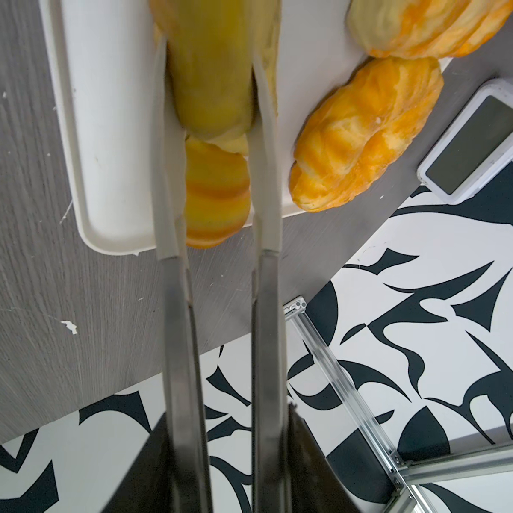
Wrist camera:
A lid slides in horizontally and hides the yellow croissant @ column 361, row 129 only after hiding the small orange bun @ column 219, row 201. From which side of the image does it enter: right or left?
left
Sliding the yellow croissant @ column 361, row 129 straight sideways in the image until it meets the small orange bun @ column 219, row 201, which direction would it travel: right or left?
left
